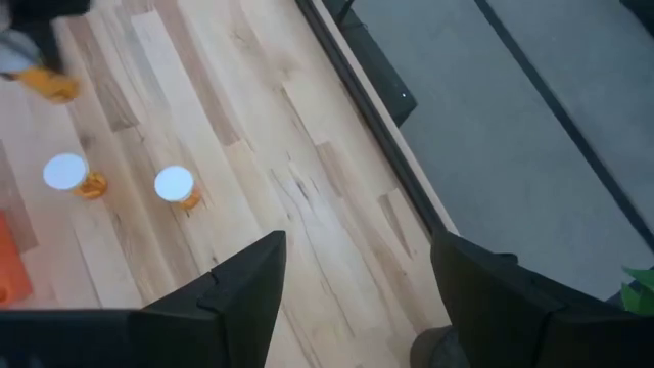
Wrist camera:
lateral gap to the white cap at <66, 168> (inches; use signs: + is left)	13
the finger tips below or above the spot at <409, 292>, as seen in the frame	above
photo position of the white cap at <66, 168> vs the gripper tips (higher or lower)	higher
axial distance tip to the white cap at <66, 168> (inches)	11
